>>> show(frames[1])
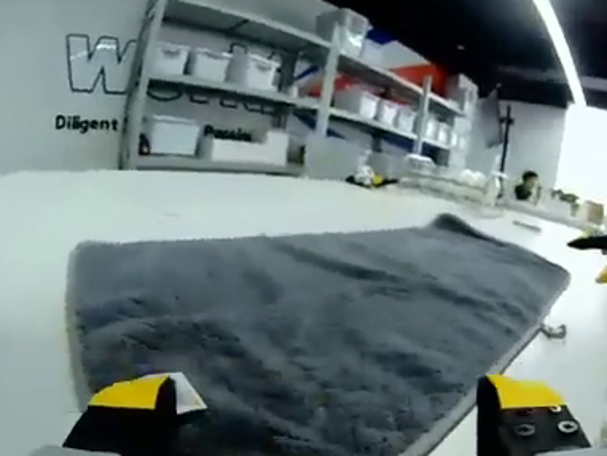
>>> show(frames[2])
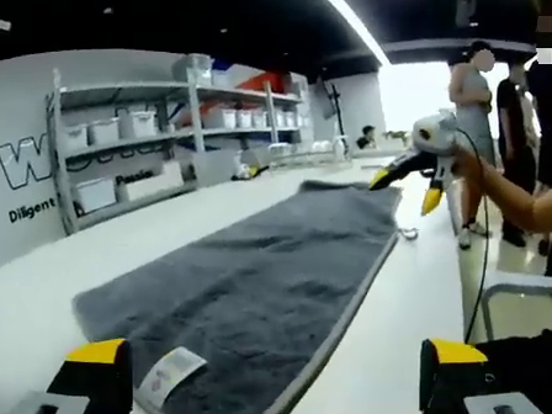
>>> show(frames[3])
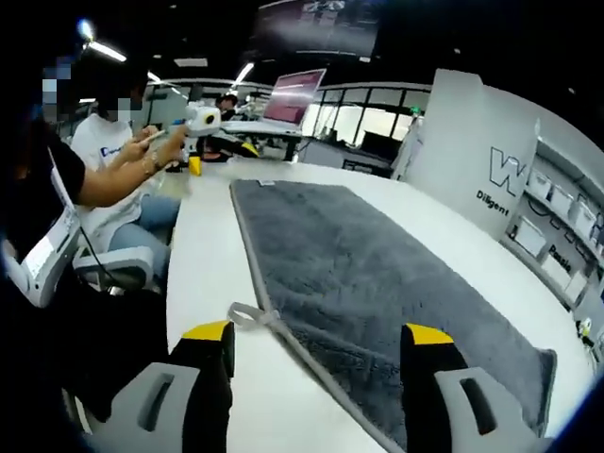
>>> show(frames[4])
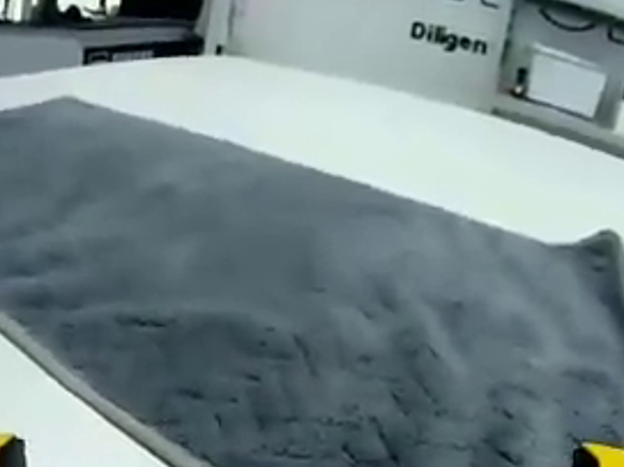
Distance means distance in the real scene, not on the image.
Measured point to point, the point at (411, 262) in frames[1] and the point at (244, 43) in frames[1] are 3.0 meters apart.
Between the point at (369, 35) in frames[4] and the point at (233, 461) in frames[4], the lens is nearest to the point at (233, 461) in frames[4].
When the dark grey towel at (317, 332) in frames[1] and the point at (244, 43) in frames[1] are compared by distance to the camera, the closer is the dark grey towel at (317, 332) in frames[1].
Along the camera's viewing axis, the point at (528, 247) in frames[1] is 0.7 meters out.
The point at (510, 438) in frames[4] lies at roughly 0.2 meters from the camera.
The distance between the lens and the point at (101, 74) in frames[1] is 2.1 meters.
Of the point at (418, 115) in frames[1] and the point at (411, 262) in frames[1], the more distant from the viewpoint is the point at (418, 115) in frames[1].
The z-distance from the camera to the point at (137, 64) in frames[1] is 2.2 meters.
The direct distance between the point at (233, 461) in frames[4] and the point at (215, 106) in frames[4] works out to 0.6 meters.
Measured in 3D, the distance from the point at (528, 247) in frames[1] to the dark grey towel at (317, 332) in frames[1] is 0.7 meters.
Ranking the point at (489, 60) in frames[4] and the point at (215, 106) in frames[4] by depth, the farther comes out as the point at (489, 60) in frames[4].
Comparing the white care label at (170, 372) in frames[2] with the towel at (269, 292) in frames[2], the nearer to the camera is the white care label.
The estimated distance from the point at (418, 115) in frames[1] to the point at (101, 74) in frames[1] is 3.3 meters.
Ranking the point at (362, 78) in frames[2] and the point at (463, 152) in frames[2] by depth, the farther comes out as the point at (362, 78) in frames[2].
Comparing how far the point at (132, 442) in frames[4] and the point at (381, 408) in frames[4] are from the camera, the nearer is the point at (132, 442) in frames[4].
